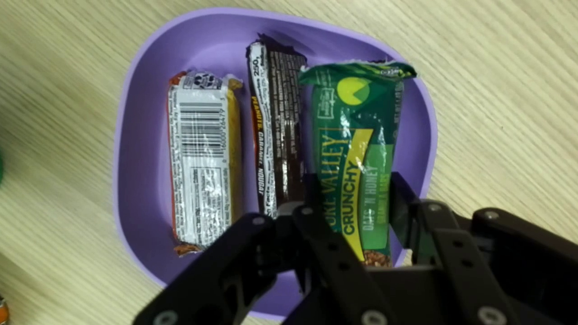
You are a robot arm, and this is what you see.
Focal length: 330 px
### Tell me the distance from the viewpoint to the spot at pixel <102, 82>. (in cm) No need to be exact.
22

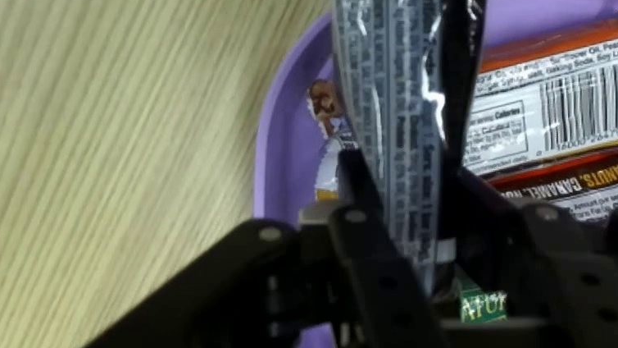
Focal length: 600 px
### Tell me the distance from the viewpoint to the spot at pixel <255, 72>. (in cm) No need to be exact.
22

